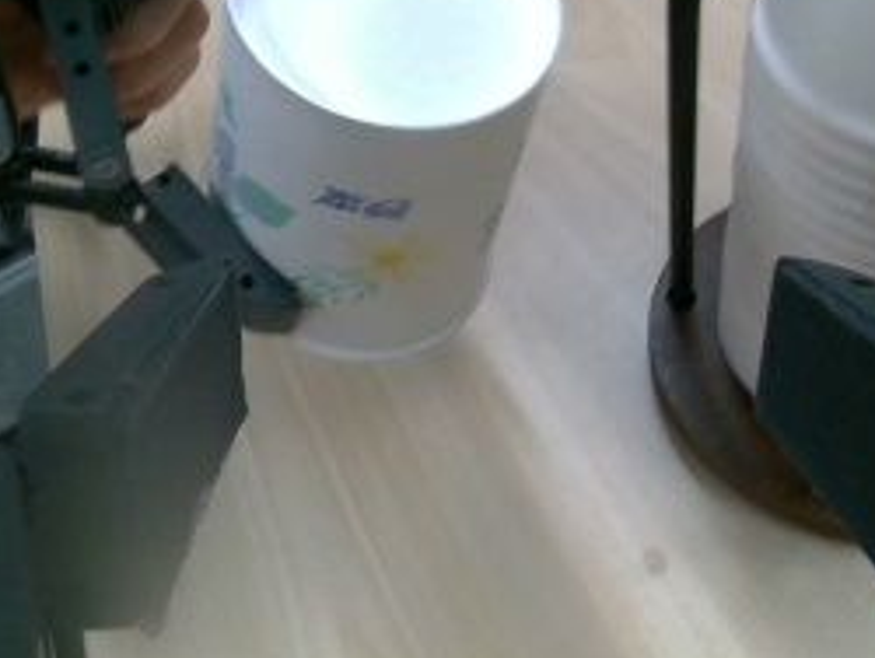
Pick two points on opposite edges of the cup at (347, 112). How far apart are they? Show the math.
Physical span ≈ 5.2 cm
Endpoints: (219, 103), (526, 125)
Span in pixels = sqrt((526 - 219)^2 + (125 - 103)^2) = 308 px
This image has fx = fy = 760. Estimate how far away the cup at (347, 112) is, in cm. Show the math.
Distance from the camera = focal length * physical span / span in pixels = 760 * 5.2 / 308 = 12.8 cm
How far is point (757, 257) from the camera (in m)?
0.17
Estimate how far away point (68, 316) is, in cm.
29.5
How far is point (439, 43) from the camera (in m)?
0.12
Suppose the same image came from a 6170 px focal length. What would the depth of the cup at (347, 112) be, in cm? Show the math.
Distance from the camera = focal length * physical span / span in pixels = 6170 * 5.2 / 308 = 104.2 cm
